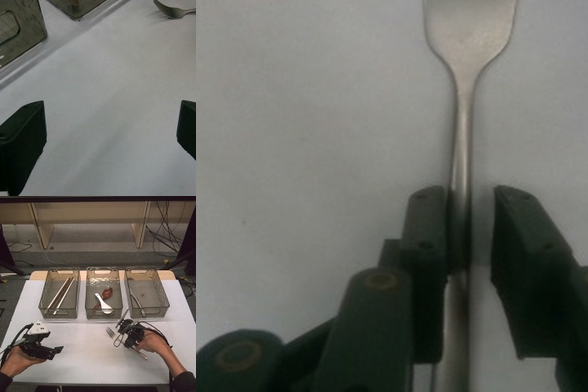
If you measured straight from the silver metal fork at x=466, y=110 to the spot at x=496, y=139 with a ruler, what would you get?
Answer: 11 mm
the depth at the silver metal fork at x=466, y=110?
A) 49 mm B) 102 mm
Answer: B
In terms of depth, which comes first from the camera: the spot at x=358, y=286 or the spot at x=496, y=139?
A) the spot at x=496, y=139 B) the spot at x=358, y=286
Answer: B
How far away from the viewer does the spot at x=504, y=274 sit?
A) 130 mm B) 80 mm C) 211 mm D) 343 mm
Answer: B
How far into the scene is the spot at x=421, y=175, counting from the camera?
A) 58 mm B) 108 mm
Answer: B
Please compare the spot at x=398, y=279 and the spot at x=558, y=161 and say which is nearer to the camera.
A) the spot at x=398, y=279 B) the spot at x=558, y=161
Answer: A
